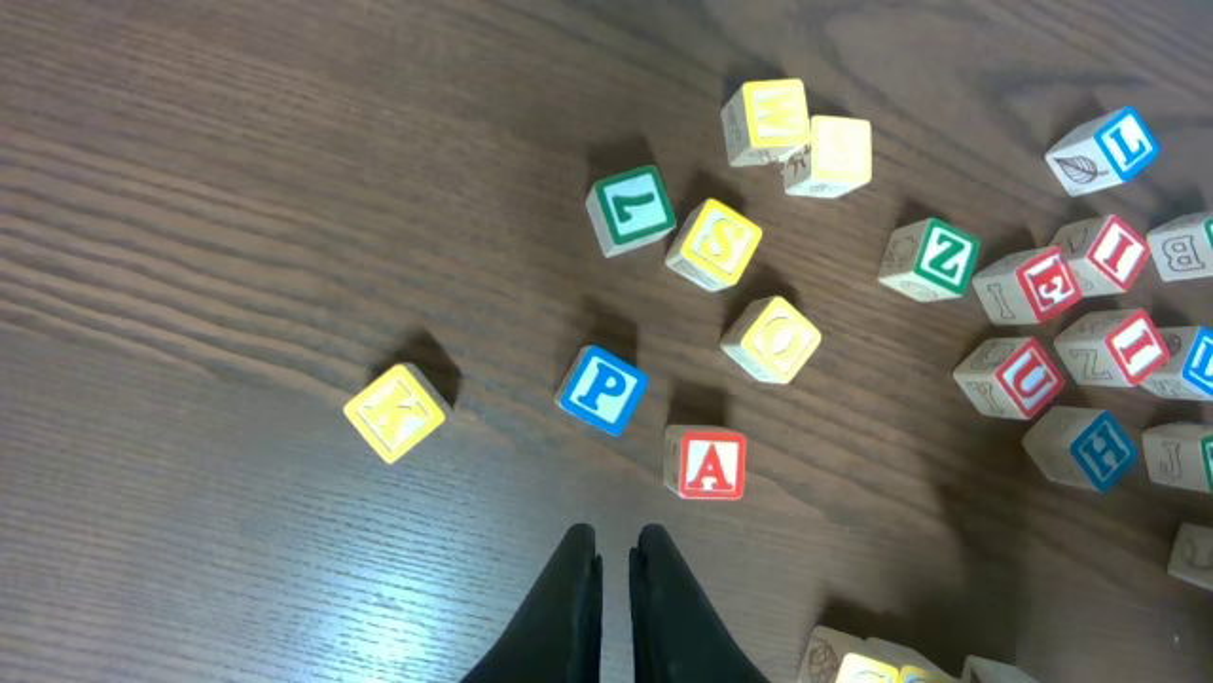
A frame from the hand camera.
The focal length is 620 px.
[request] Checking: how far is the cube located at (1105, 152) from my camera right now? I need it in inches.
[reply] From the lens, the cube located at (1105, 152) is about 12.2 in away.
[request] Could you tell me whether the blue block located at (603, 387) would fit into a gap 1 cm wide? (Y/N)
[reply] N
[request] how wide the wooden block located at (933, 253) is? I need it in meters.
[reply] The wooden block located at (933, 253) has a width of 0.041 m.
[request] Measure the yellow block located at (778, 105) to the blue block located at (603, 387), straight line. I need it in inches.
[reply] In the real scene, the yellow block located at (778, 105) and the blue block located at (603, 387) are separated by 6.0 in, point to point.
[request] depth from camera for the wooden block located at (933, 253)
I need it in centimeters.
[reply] The wooden block located at (933, 253) sits 29.2 cm from the camera.
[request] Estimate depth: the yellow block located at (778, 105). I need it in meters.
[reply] Measured from the camera, the yellow block located at (778, 105) is 0.281 m away.
